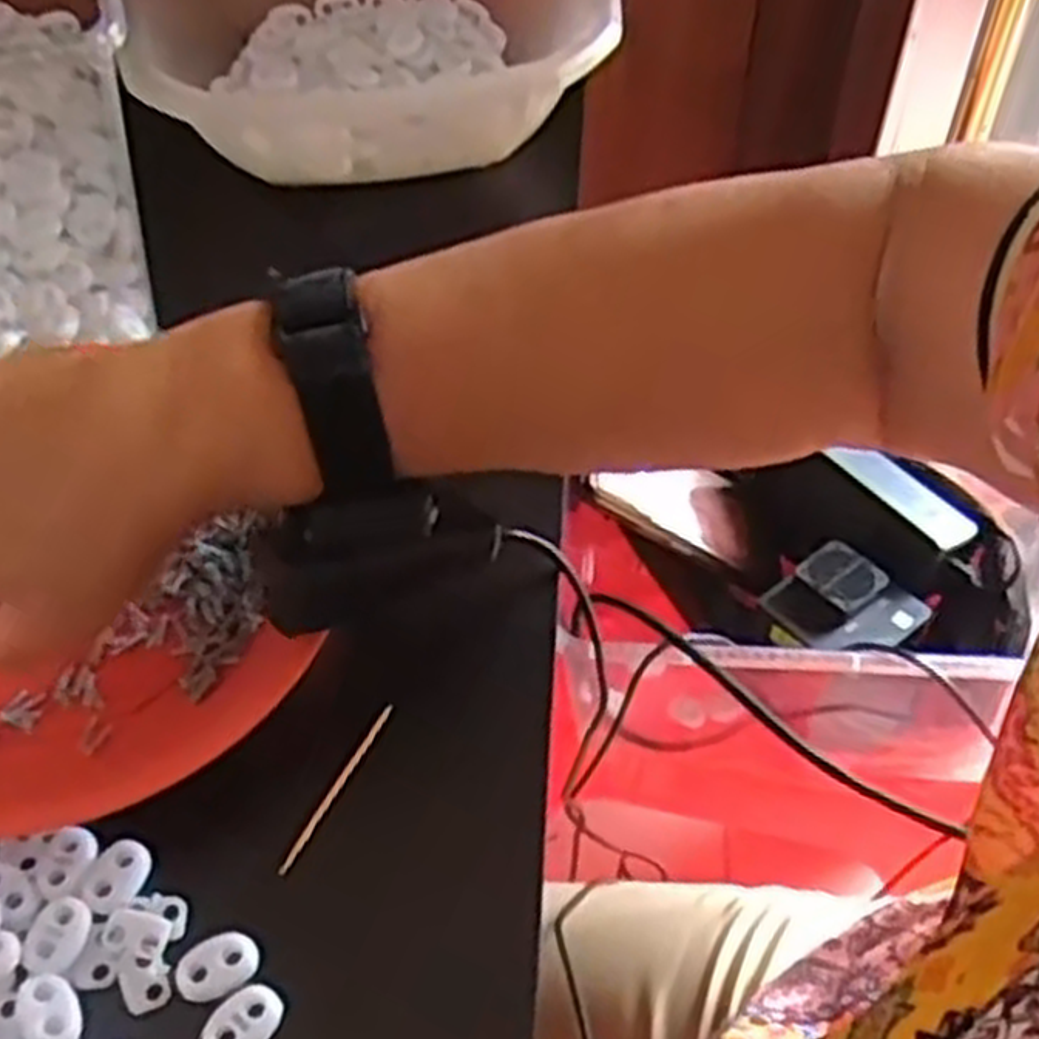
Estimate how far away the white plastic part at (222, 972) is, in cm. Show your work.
Edge pixels: (177, 992), (257, 946)
Physical size ≈ 2.6 cm
Size in pixels = √((257 - 177)² + (992 - 946)²) = 92 px
Focal length ≈ 1210 px
Distance from the camera = focal length · physical size / size in pixels = 1210 · 2.6 / 92 = 34.2 cm
